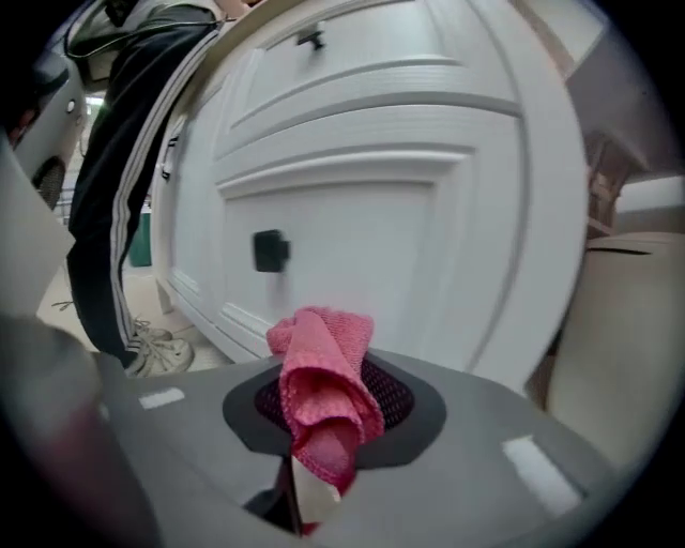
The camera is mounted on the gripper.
How far is the point at (362,204) from me, looking through this camera? Answer in centimetres. 10.0 cm or so.
How far is the point at (437,377) to the point at (221,169)? Answer in centimetres. Roughly 26.5 cm.
How far from the camera would you say the point at (373,303) is? Answer in centimetres. That's 11.1 cm.
The point at (437,377) or the point at (351,359), which one's closer? the point at (437,377)
is the camera less than 5.1 cm away from the point at (465,245)
Yes or no? No.
